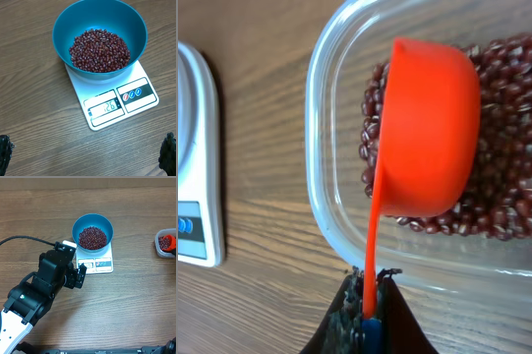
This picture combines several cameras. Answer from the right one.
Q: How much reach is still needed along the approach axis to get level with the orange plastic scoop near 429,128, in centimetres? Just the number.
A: 1.8
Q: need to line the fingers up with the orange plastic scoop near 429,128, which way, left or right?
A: right
